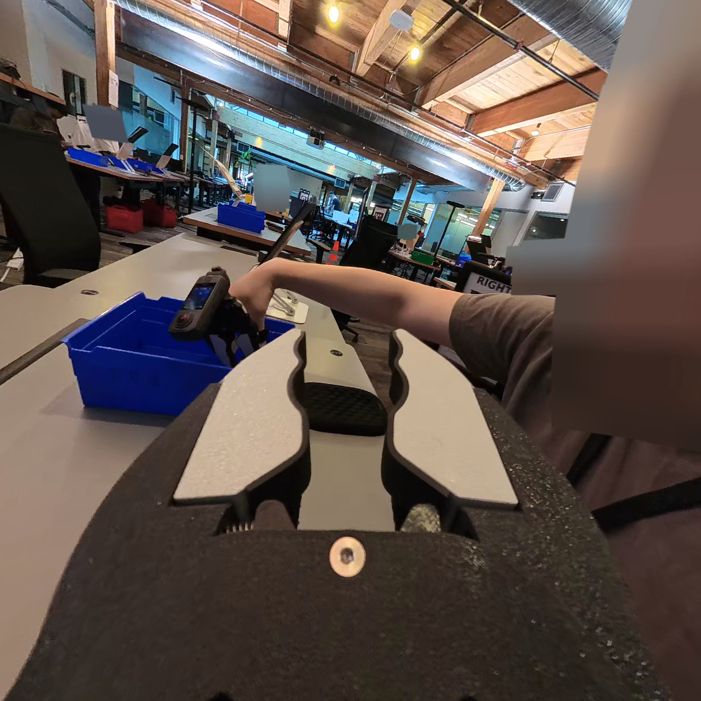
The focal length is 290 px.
How far back from the lens is the grey counter at (57, 455)?
Answer:
Somewhere near 0.33 metres.
distance from camera to the spot at (138, 272)?
Answer:
Close to 0.95 metres.
As seen in the photo, which lies farther from the camera: the spot at (442, 422) or the spot at (321, 6)?
Answer:
I think the spot at (321, 6).
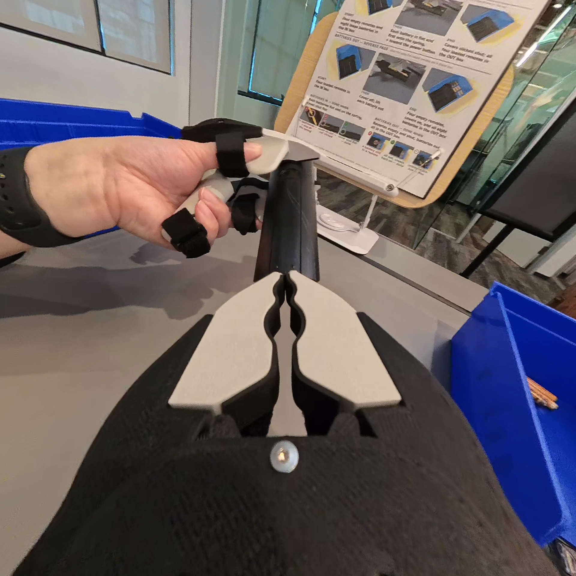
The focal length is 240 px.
How far back from the lens is the blue bin at (498, 389)?
Answer:
Somewhere near 0.20 metres.
distance from camera to the spot at (533, 286)?
Answer:
Close to 2.90 metres.
As seen in the photo, which lies farther from the camera: the spot at (52, 212) or the instruction board at (389, 93)?
Answer:
I think the instruction board at (389, 93).
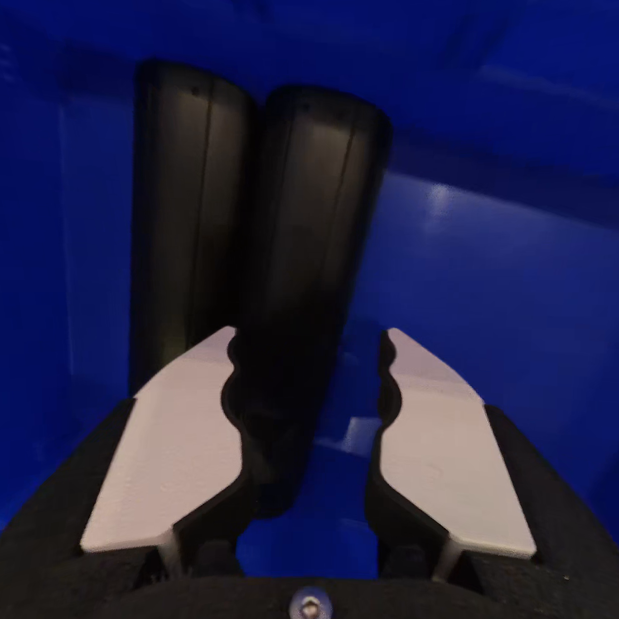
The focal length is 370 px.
How far back from the lens is the blue bin at (539, 295)?
Answer:
Somewhere near 0.15 metres.
distance from camera to the spot at (66, 590)?
Answer:
Close to 0.05 metres.
As seen in the photo, which lies farther from the camera: the spot at (265, 45) or the spot at (316, 290)?
Answer:
I think the spot at (316, 290).
